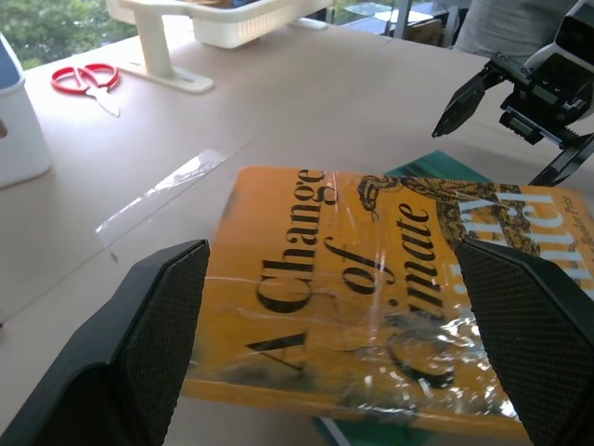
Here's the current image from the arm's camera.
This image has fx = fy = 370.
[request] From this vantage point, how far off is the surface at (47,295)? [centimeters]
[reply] ~25.2 cm
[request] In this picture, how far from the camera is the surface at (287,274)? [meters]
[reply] ~0.191 m
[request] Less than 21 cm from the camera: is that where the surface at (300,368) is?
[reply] yes
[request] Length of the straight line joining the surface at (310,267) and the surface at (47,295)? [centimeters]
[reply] ~19.2 cm
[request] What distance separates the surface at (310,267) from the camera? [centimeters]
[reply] ~19.5 cm
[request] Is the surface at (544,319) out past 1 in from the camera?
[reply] yes
